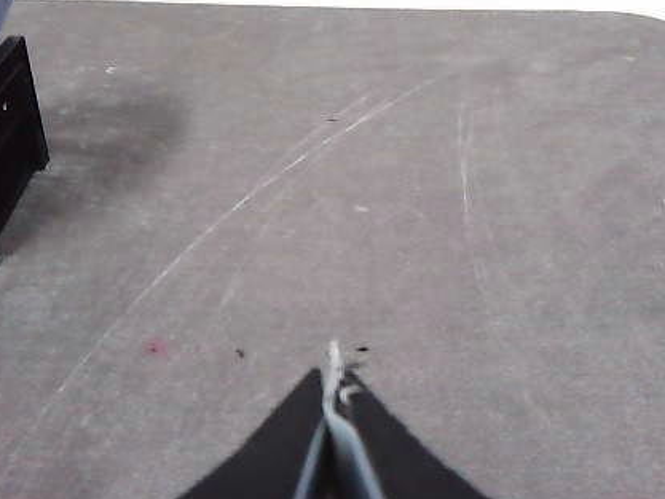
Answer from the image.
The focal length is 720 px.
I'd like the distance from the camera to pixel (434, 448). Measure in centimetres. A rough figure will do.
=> Around 27 centimetres.
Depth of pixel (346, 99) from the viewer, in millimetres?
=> Around 539 millimetres.
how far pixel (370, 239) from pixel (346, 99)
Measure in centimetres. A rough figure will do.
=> Around 19 centimetres.
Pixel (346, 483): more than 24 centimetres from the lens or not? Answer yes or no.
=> No.
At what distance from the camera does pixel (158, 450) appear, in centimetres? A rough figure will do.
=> Around 26 centimetres.
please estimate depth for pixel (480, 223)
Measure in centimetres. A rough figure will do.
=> Around 40 centimetres.
